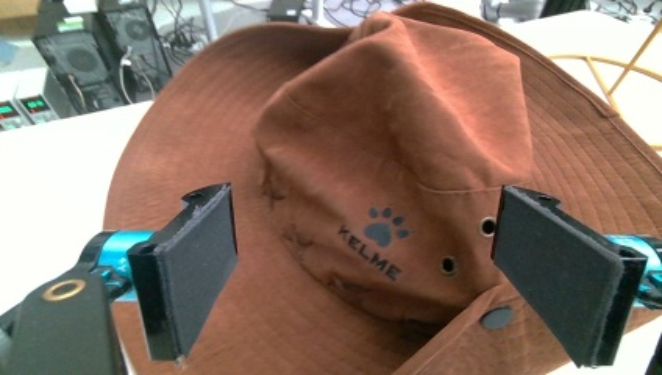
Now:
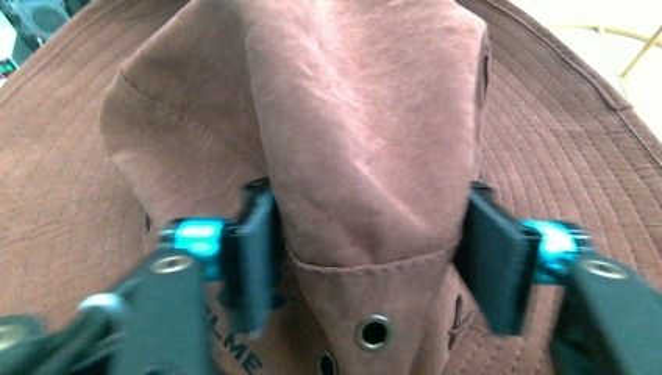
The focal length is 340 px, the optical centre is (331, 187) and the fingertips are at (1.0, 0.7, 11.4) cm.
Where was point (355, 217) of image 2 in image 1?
[475, 163]
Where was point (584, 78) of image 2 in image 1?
[581, 95]
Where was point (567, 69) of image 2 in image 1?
[567, 89]
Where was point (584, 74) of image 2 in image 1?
[581, 92]
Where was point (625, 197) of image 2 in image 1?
[619, 179]
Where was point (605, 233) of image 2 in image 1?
[607, 204]
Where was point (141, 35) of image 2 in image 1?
[237, 69]
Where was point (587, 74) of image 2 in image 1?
[583, 92]
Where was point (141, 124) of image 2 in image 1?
[289, 127]
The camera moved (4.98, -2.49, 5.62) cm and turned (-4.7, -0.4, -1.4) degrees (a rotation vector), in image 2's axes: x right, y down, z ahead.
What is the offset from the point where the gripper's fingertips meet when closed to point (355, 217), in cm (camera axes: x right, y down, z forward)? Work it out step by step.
Same point in image 1: (475, 163)
Lens distortion: small
With the camera's turn undone = (475, 163) rotated by (4.7, 0.4, 1.4) degrees = (480, 138)
Disparity in x = 480 - 355 = 125 px
Pixels from centre = 480 - 331 = 149 px
Depth = (focal length * move right - pixels from centre * move ahead) / disparity = (340 * 4.98 - 149 * 5.62) / 125 = (1693.2 - 837.38) / 125 = 855.82 / 125 = 6.8 cm
Right of the camera = (x - centre x) * depth / focal length = (355 - 331) * 6.8 / 340 = 0.5 cm
Down from the camera = (y - centre y) * depth / focal length = (217 - 187) * 6.8 / 340 = 0.6 cm
From the fingertips = (right, down, depth) - fingertips = (0.5, 0.6, 6.8) - (1.0, 0.7, 11.4) = (-0.5, -0.1, -4.6) cm
Between the fingers? maybe
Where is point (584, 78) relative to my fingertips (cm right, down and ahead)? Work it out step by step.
Same point in image 1: (581, 95)
Lens distortion: small
With the camera's turn undone = (581, 95) rotated by (4.7, 0.4, 1.4) degrees = (594, 70)
Disparity in x = 594 - 584 = 10 px
Pixels from centre = 594 - 331 = 263 px
Depth = (focal length * move right - pixels from centre * move ahead) / disparity = (340 * 4.98 - 263 * 5.62) / 10 = (1693.2 - 1478.06) / 10 = 215.14 / 10 = 21.5 cm
Right of the camera ~ 16.2 cm
Down from the camera ~ -7.0 cm
From the fingertips = (right, down, depth) - fingertips = (16.2, -7.0, 21.5) - (1.0, 0.7, 11.4) = (15.2, -7.7, 10.1) cm
Between the fingers? no
